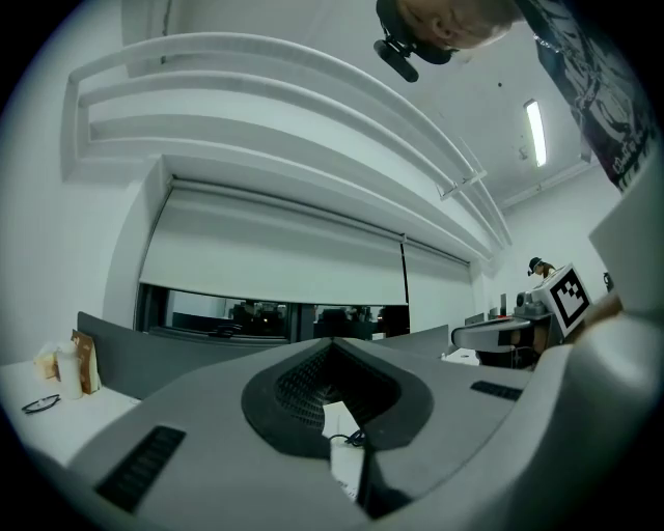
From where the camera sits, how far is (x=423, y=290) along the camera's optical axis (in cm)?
129.3

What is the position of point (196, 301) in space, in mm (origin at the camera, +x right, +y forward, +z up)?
(-705, 674, -205)

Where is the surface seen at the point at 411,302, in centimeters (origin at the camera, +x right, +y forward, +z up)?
(67.6, 118.0, -32.6)

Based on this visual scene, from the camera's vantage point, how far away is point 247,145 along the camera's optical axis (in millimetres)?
692

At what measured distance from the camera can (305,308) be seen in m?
0.842

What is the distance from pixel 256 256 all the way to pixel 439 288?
1688 millimetres

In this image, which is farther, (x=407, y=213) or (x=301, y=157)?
(x=407, y=213)

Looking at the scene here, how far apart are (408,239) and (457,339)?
4.393 ft

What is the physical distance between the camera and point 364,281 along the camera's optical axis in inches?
40.42

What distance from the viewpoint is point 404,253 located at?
4.227 ft

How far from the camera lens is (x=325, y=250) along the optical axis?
3.134 feet

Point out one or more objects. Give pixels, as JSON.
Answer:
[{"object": "strip", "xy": [342, 428]}]

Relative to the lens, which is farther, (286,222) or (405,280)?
(405,280)

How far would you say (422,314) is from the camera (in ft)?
3.965

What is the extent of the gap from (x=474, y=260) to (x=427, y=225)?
1553mm

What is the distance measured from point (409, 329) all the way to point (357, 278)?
0.623 m

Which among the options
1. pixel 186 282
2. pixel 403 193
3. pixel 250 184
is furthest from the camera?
pixel 403 193

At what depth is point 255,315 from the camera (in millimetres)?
785
